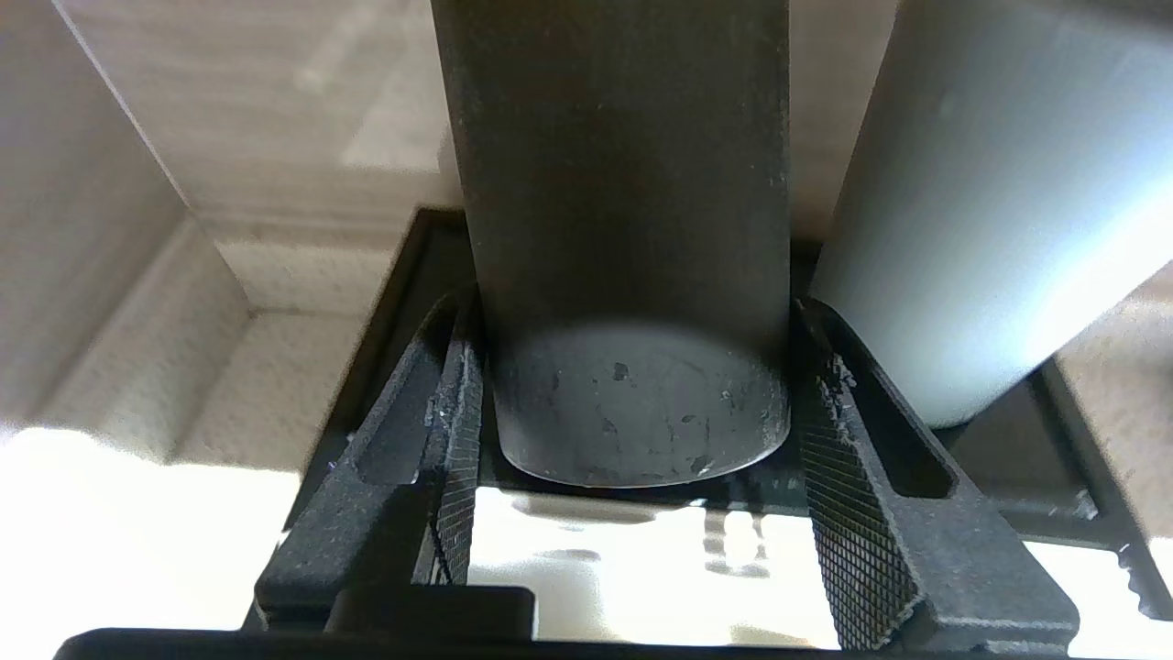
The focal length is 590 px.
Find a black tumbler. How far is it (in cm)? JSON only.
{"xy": [617, 94], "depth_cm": 9.5}
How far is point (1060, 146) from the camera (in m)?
0.097
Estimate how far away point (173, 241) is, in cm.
23.5
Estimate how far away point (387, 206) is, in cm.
23.4
